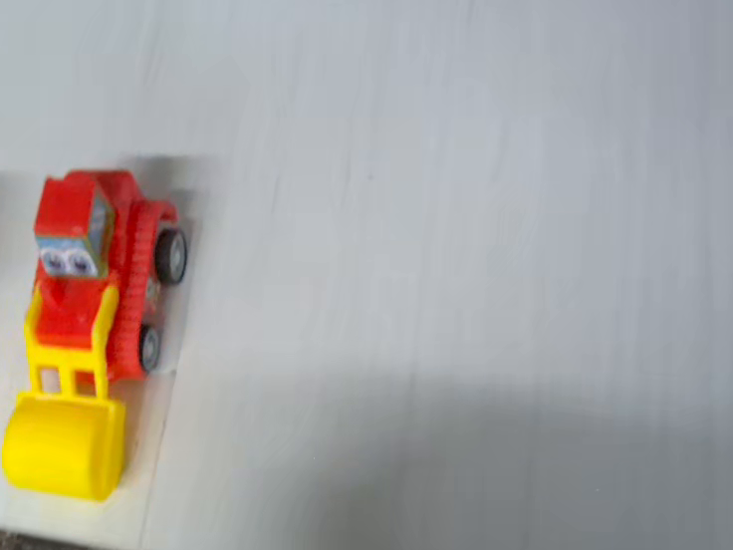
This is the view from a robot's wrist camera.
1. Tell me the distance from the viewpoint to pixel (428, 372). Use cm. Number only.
15.6
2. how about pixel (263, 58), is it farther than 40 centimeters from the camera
No
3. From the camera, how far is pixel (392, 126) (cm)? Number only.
18.4
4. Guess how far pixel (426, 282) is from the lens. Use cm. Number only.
16.6
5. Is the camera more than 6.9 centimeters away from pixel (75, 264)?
Yes
